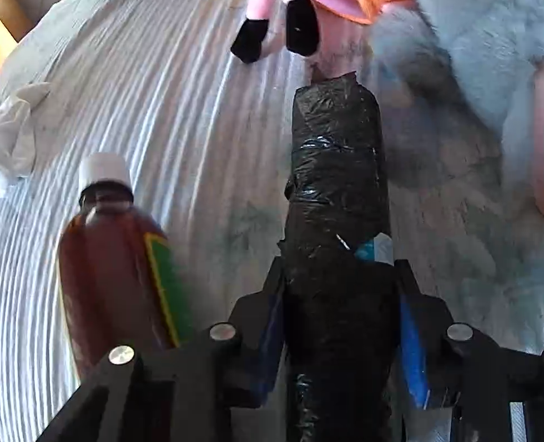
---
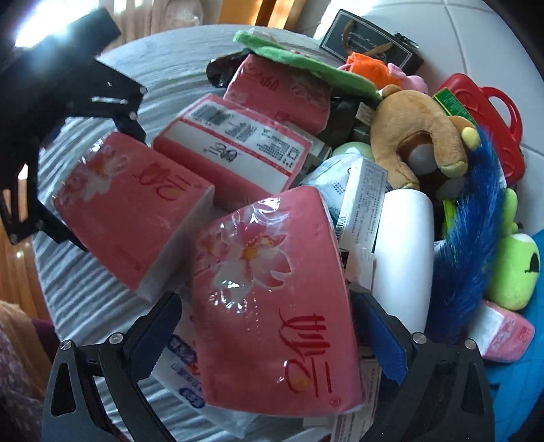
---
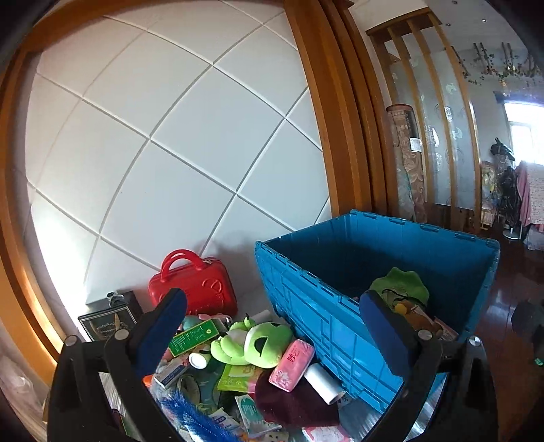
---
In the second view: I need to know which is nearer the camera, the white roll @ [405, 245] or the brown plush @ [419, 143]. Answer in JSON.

{"estimate": "white roll"}

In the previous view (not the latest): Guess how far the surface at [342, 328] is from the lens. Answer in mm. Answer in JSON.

{"estimate_mm": 75}

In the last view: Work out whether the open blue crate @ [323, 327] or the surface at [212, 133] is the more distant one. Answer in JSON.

{"estimate": "surface at [212, 133]"}

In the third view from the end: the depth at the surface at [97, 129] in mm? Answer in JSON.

{"estimate_mm": 204}

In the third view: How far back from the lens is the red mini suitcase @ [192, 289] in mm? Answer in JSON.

{"estimate_mm": 637}

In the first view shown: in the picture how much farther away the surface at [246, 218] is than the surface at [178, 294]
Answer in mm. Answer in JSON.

{"estimate_mm": 33}

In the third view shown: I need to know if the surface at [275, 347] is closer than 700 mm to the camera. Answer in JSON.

{"estimate": true}

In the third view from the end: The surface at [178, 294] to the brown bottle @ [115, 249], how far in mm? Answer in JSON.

{"estimate_mm": 27}

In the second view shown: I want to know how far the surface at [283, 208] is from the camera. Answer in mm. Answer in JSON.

{"estimate_mm": 104}

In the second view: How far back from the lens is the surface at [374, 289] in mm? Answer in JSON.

{"estimate_mm": 108}

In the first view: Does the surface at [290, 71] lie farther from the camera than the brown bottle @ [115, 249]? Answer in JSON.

{"estimate": true}

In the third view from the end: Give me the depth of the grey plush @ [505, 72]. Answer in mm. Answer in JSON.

{"estimate_mm": 99}

